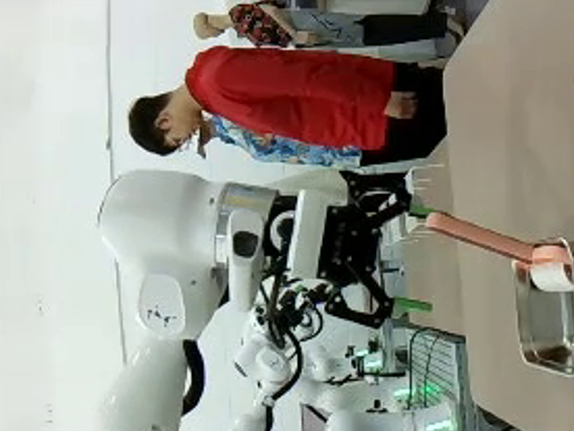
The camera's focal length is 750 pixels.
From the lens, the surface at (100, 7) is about 5.52m away.
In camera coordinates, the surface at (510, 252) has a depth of 0.70m.
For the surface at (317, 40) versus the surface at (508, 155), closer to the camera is the surface at (508, 155).
